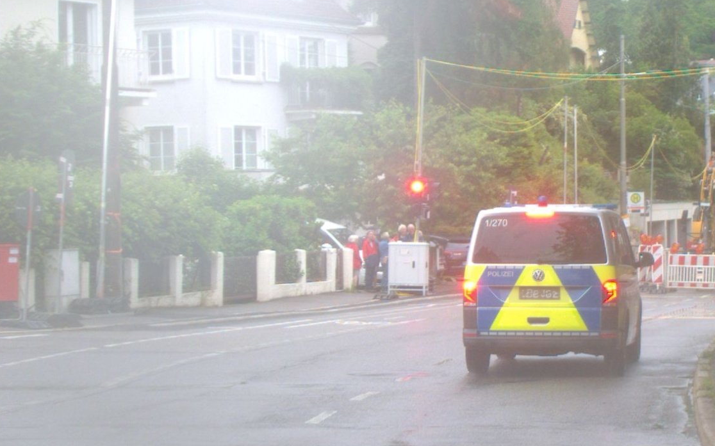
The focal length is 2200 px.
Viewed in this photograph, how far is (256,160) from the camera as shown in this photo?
229ft

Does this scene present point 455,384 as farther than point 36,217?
No

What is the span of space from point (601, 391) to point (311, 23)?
50734 millimetres

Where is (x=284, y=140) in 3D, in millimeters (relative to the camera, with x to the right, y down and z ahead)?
(-2367, -2657, 71124)

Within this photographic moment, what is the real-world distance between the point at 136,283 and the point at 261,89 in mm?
29499

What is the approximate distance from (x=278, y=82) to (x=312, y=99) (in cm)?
199

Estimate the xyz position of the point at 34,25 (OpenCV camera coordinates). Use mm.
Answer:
(-8001, -4870, 54479)

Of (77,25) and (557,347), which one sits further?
(77,25)

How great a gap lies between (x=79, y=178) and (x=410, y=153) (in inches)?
902

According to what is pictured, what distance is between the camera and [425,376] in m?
24.6

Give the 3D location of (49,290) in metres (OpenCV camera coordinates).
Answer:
(-5.37, 1.16, 38.16)

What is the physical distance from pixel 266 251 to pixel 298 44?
2191 cm

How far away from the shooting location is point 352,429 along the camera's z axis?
17.9 metres

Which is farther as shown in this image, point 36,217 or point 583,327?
point 36,217

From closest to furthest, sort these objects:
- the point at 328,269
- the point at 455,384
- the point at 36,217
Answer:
the point at 455,384 → the point at 36,217 → the point at 328,269

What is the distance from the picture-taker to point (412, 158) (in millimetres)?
61726

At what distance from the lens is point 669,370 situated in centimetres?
2597

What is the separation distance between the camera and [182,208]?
4424 centimetres

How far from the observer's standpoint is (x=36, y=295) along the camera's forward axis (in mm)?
37257

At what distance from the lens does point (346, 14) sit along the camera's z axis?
74142mm

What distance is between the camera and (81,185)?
40.0 metres

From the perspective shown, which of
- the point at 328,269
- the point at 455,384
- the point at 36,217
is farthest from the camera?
the point at 328,269

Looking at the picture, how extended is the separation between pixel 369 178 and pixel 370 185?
0.62 feet
